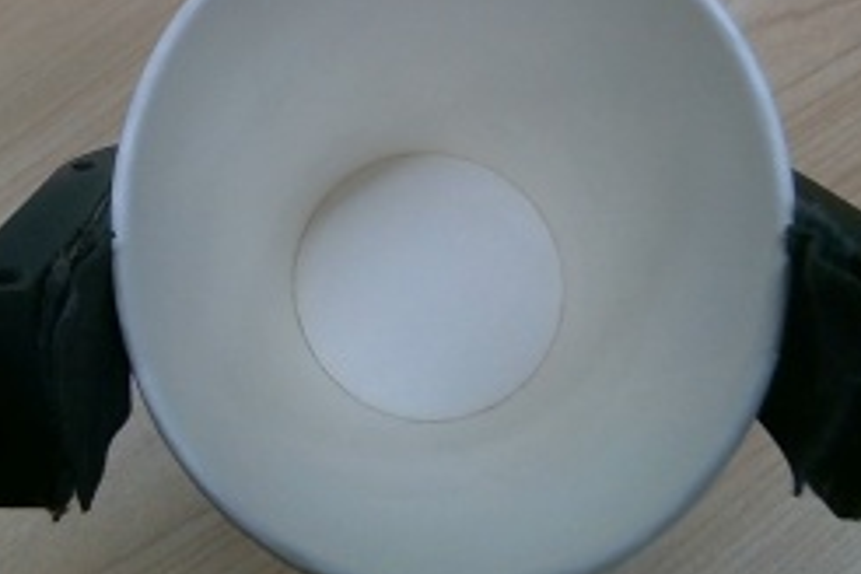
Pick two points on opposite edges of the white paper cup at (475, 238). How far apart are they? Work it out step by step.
True size ≈ 7.1 cm
Edge pixels: (113, 238), (778, 238)
Size in the image = 778 - 113 = 665 px
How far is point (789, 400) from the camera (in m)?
0.080
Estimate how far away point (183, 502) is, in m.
0.149
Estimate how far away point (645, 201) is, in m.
0.100
